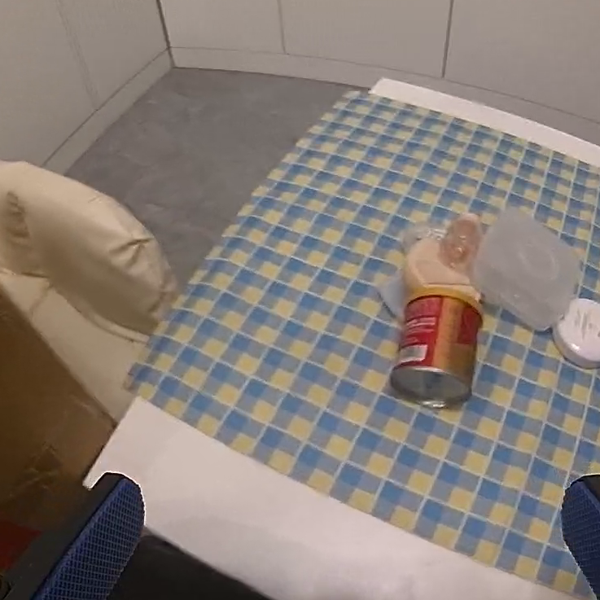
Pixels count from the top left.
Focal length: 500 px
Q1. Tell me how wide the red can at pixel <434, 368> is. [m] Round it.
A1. 0.05 metres

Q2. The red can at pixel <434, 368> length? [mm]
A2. 80 millimetres

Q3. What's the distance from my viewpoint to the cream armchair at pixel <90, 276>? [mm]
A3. 384 millimetres

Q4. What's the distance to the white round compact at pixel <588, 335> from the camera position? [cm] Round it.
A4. 35 centimetres

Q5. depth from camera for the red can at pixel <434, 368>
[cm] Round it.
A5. 30 centimetres

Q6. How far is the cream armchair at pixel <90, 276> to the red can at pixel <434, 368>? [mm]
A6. 294 millimetres

